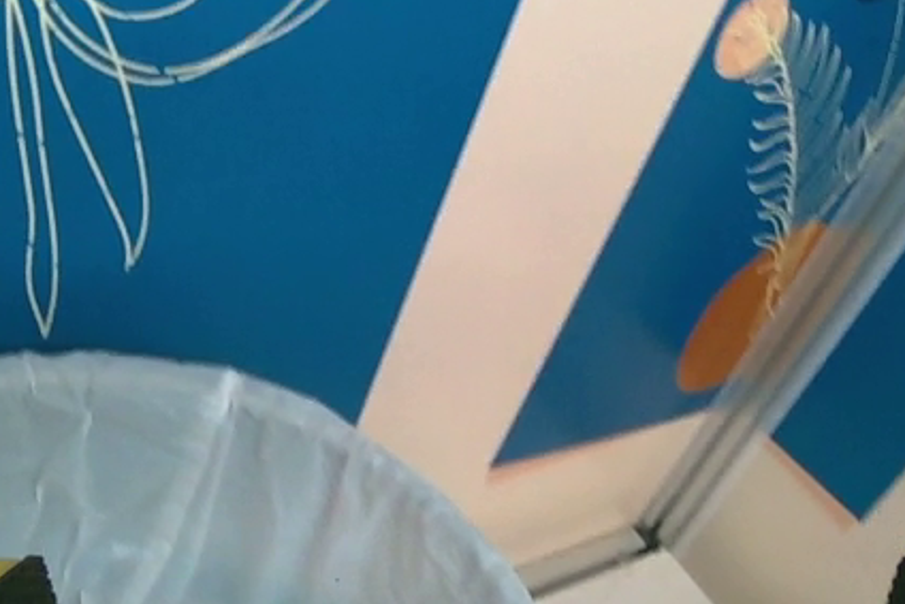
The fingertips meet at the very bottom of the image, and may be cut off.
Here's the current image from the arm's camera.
- required lateral move for the liner at (197, 587): left
- jaw tips to the liner at (197, 587) forward along the gripper's axis: 7in
